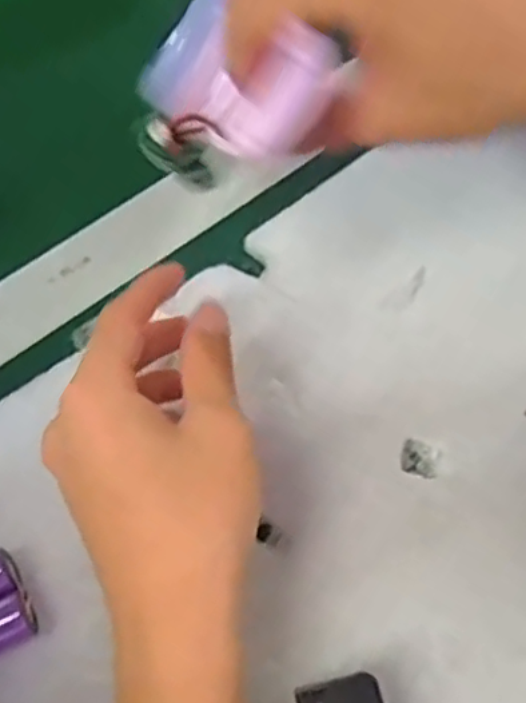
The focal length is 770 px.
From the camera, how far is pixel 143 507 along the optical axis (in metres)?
0.243

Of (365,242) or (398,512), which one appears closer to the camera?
(398,512)

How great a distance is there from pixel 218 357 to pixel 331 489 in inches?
3.16

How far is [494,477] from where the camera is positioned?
324 mm

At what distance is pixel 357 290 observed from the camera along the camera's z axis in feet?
1.212

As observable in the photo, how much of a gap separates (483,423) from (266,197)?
5.88 inches

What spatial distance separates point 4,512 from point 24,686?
0.069m

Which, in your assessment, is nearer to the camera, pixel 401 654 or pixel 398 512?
pixel 401 654

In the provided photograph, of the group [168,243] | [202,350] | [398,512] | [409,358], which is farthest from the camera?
[168,243]

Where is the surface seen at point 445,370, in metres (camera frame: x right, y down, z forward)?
(0.080, 0.010, 0.346)

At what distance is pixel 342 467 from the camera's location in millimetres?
320

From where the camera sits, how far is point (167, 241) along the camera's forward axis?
386mm

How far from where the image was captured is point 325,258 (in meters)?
0.378

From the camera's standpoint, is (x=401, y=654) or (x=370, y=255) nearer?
(x=401, y=654)

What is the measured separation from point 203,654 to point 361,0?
7.78 inches

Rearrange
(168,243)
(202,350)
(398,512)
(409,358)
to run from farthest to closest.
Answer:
1. (168,243)
2. (409,358)
3. (398,512)
4. (202,350)

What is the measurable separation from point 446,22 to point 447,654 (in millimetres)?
211

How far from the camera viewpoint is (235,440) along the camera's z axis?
25.5cm

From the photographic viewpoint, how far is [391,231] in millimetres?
380

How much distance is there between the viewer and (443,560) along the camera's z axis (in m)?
0.300

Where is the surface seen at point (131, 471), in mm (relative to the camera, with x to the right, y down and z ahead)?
(-43, 39, 245)

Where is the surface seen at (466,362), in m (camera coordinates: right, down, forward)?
(0.089, 0.006, 0.348)

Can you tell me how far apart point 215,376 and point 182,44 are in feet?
0.533
